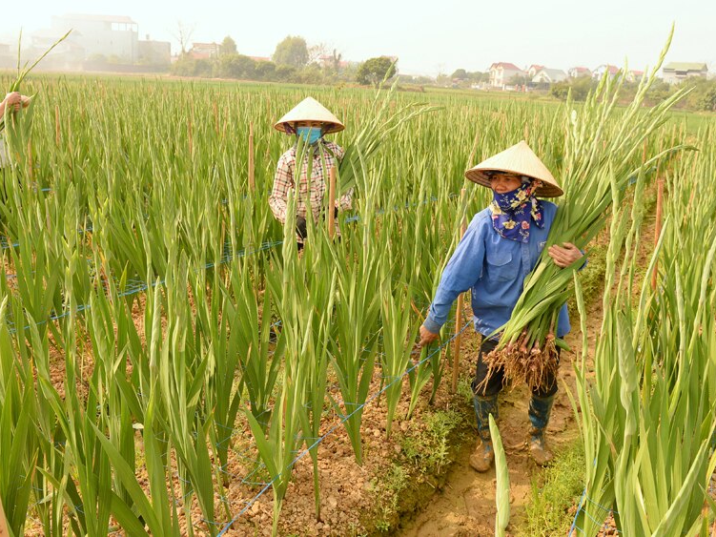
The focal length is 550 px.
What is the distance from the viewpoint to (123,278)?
222cm

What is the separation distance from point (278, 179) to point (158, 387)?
5.53 feet

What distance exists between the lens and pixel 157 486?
1.16 meters

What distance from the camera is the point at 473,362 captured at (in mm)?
2820

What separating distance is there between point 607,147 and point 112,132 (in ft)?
13.0

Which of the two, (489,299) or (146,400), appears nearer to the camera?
(146,400)

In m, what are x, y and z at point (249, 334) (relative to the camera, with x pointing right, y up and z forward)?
(-0.36, -0.22, 1.80)

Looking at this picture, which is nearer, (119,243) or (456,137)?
(119,243)

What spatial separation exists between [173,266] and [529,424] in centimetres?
180

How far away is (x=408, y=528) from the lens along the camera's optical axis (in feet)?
6.42

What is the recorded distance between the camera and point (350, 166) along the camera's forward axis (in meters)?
2.80

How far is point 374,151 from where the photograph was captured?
2.76 metres

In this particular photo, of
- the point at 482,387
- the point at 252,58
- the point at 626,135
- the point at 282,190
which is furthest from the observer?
the point at 252,58

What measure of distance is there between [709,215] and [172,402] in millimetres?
2587

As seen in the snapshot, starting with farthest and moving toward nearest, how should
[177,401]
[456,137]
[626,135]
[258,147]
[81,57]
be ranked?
[81,57]
[456,137]
[258,147]
[626,135]
[177,401]

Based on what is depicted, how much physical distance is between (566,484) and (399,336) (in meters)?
0.83

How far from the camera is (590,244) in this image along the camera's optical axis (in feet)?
15.7

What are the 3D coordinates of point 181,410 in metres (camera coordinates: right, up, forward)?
(-0.38, -0.31, 1.19)

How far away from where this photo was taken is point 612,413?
1.28m

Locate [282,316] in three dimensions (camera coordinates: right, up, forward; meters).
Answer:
(-0.23, -0.14, 1.63)

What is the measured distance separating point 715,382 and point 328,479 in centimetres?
125

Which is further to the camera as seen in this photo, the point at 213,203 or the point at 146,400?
the point at 213,203

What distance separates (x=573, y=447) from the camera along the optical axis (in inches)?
89.9
